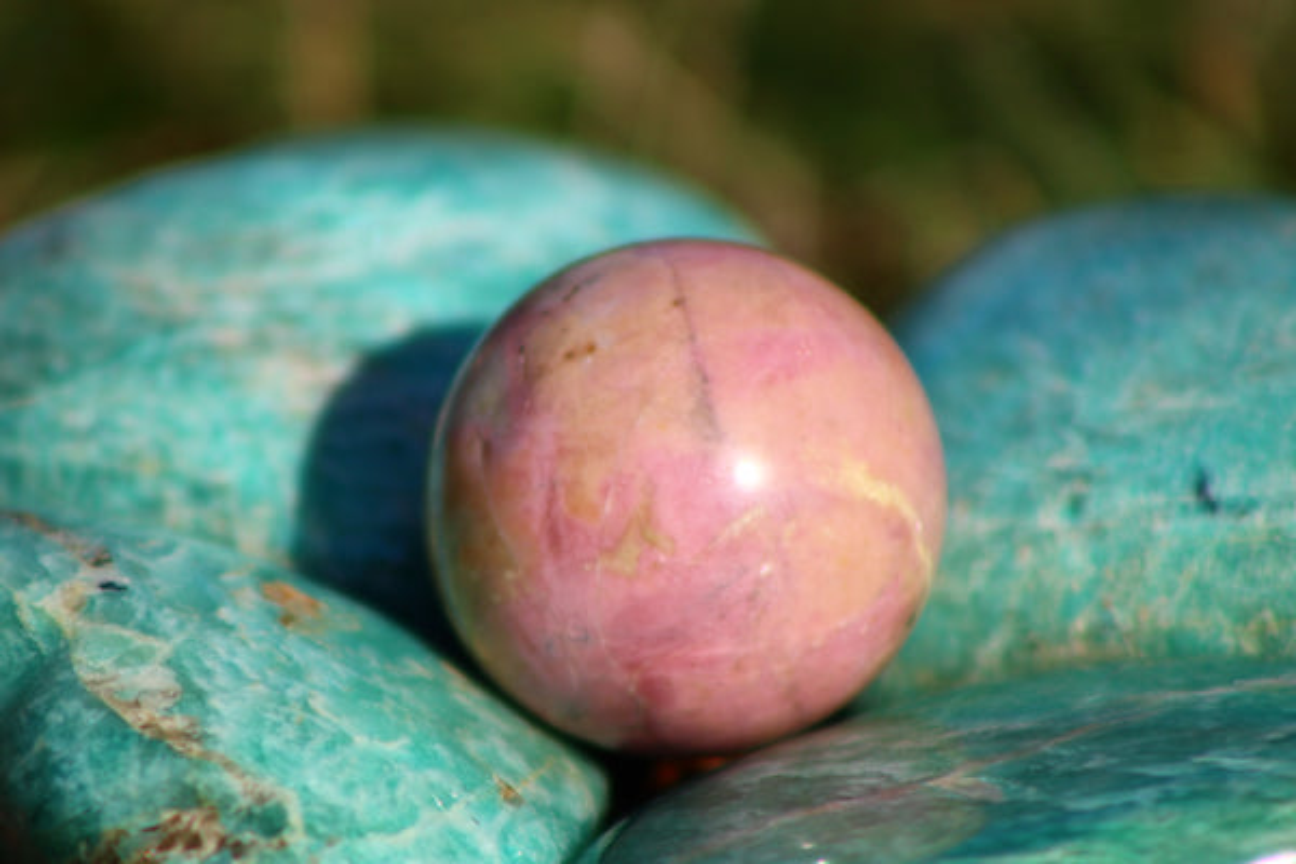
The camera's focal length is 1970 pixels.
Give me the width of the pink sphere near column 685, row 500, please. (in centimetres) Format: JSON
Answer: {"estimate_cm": 4.0}
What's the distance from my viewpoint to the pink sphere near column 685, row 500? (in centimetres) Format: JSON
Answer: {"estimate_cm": 14.8}
